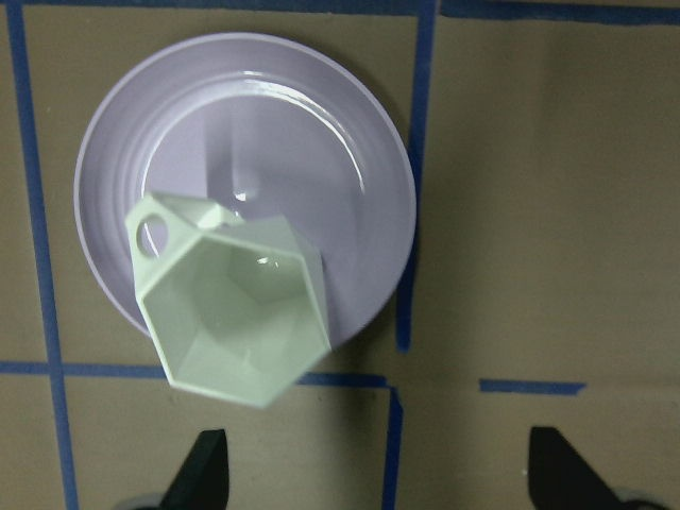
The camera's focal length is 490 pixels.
I want to know how far the point at (511, 272) is from the point at (265, 296). Report lengths in centimetres. Reply in plain English.
The actual distance between the point at (511, 272) and the point at (265, 296) is close to 16.6 cm.

Please compute the straight-line distance between the point at (573, 189) and the point at (546, 217). Report lengths in centimetres. Reply in plain English.
Taking depth into account, the point at (573, 189) and the point at (546, 217) are 2.4 cm apart.

distance from the point at (324, 221) to the point at (17, 380)? Report lengths in centimetres. Reply in plain English.
Taking depth into account, the point at (324, 221) and the point at (17, 380) are 25.6 cm apart.

is the point at (17, 380) further away than 88 cm from cam
True or false?
false

Could you check if the point at (269, 222) is closer to the camera than 20 cm? True or false?
false

